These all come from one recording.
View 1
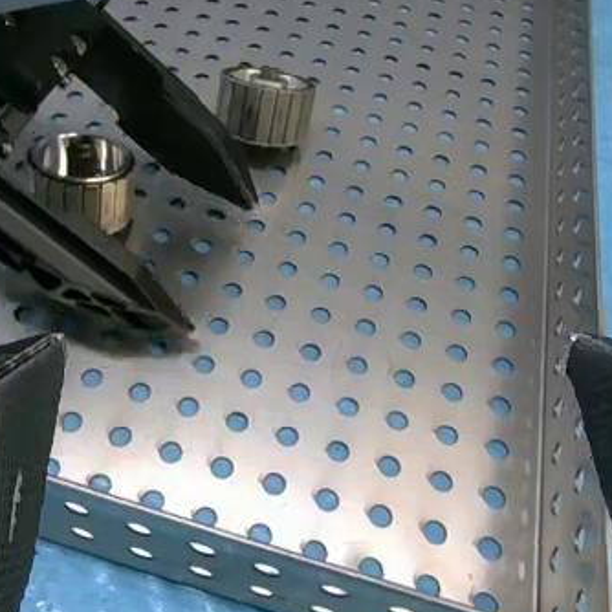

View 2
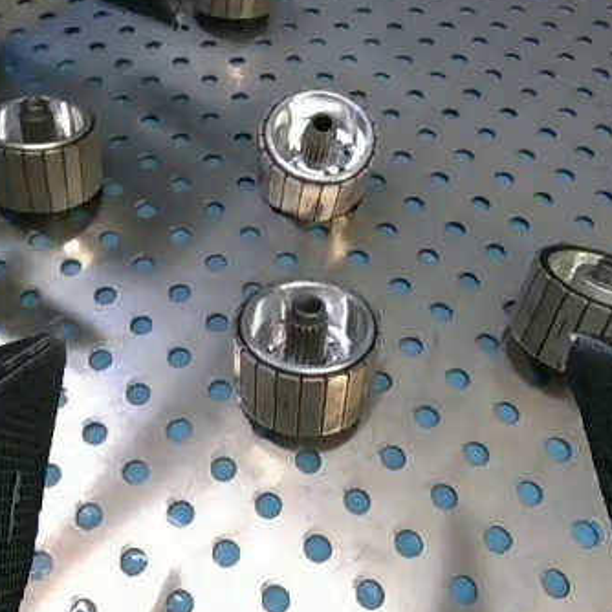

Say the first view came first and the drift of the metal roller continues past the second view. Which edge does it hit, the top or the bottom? the bottom
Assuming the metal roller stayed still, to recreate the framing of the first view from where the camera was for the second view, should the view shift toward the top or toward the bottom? toward the bottom
